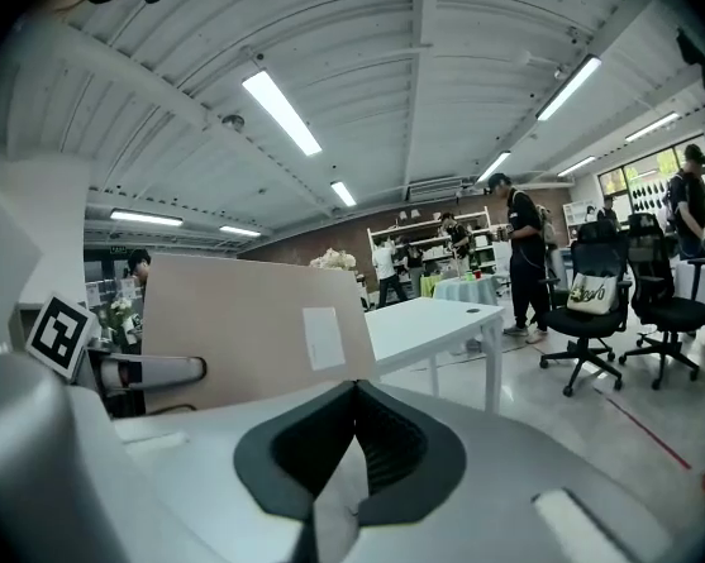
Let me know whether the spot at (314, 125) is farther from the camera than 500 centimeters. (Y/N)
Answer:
N
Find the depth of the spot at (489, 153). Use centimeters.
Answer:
297.6 centimeters
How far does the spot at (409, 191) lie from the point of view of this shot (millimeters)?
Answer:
4310 millimeters
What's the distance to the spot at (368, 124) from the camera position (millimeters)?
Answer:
2118 millimeters
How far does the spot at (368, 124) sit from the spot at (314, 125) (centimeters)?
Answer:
70.4 centimeters
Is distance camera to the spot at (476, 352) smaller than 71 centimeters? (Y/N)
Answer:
N
